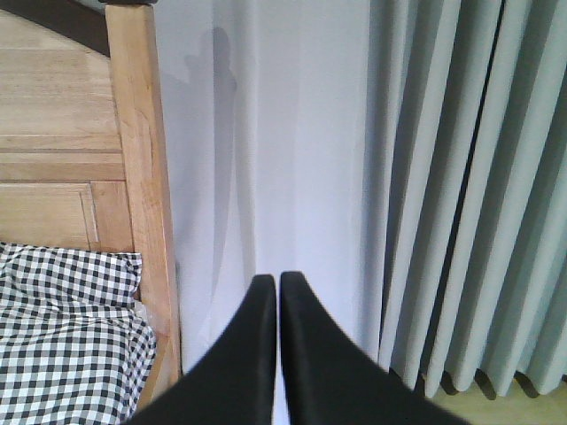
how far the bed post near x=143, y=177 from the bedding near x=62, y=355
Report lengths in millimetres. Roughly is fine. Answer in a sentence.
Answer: The bed post near x=143, y=177 and the bedding near x=62, y=355 are 308 mm apart.
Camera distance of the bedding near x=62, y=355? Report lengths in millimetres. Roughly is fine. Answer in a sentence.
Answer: The camera sees the bedding near x=62, y=355 at a depth of 663 mm.
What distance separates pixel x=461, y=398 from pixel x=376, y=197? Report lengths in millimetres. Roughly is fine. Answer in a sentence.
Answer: The actual distance between pixel x=461, y=398 and pixel x=376, y=197 is close to 703 mm.
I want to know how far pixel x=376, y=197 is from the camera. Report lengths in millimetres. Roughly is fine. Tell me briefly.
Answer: Pixel x=376, y=197 is at a depth of 1018 mm.
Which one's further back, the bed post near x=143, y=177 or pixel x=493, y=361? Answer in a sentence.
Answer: Looking at the bed post near x=143, y=177 and pixel x=493, y=361, the one further back is pixel x=493, y=361.
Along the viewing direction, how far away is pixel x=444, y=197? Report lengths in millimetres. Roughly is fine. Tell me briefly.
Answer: Judging by eye, pixel x=444, y=197 is 1034 mm from the camera.
